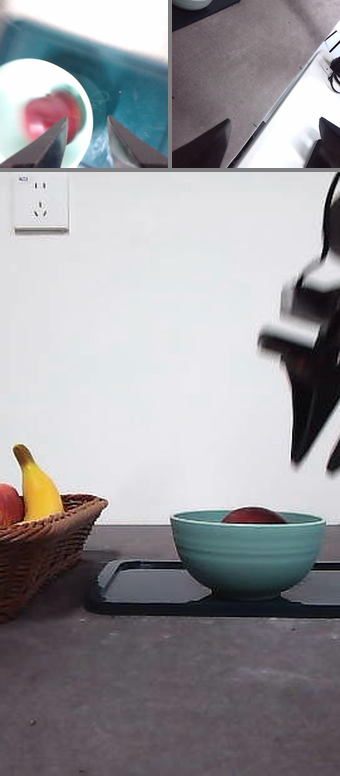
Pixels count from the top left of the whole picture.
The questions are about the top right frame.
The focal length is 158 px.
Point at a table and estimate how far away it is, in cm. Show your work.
Position in the image: (230, 77)
Edge pixels: (187, 26), (279, 96)
Span in pixels = sqrt((279 - 187)**2 + (96 - 26)**2) = 116 px
Actual span ~ 25.2 cm
Distance = focal length * actual span / span in pixels = 158 * 25.2 / 116 = 34.3 cm
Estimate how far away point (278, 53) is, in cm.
43.6
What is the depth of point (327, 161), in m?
0.324
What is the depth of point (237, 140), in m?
0.301
